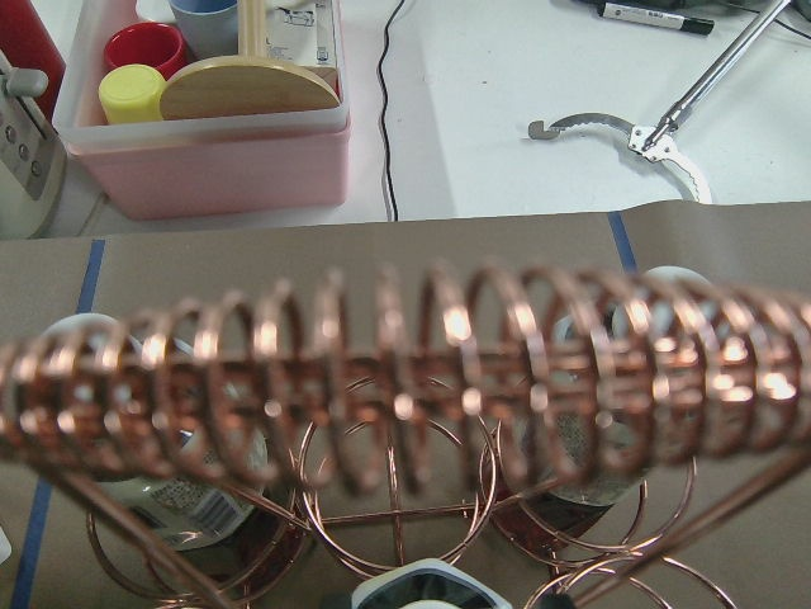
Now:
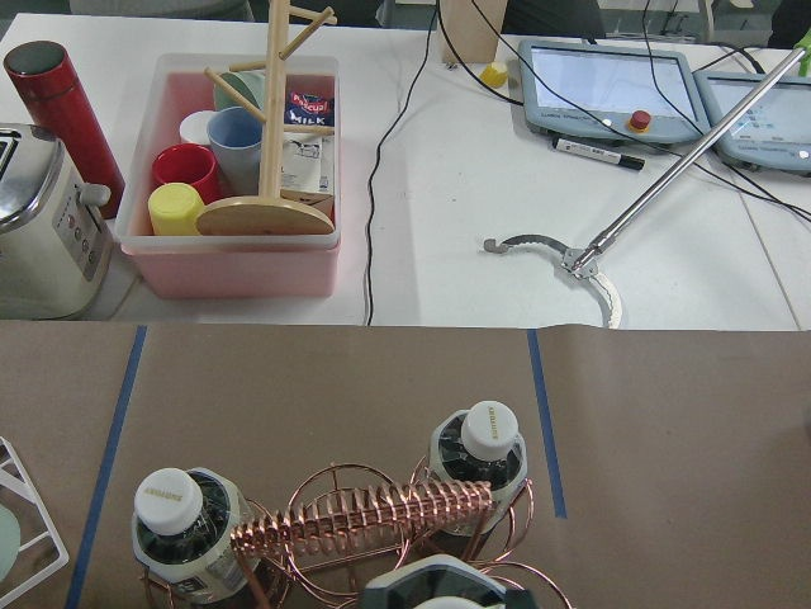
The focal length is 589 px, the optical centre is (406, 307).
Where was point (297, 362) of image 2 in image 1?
[306, 272]
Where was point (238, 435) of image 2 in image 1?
hidden
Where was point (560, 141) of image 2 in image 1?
[608, 6]
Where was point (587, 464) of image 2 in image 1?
hidden
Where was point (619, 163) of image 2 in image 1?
[681, 27]
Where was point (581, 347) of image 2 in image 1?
[681, 226]
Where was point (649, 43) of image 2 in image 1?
out of view
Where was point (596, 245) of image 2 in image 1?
[669, 119]
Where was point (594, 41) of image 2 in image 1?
out of view
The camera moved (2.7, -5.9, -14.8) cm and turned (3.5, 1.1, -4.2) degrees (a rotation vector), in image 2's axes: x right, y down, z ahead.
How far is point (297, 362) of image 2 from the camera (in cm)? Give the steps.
Match in image 1: (306, 272)
Lens distortion: small
Corrected for the turn = (306, 272) rotated by (-3.5, -1.1, 4.2) degrees = (296, 300)
Disparity in y = 300 - 362 = -62 px
Pixels from centre = 300 - 307 = -7 px
Depth = (focal length · move down - pixels from centre · move ahead) / disparity = (589 · (-5.9) - (-7) · (-14.8)) / (-62) = (-3475.1 - 103.6) / (-62) = -3578.7 / (-62) = 57.7 cm
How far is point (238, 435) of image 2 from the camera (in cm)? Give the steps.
Match in image 1: hidden, so can't triangulate
Depth by eye ≈ 53.9 cm
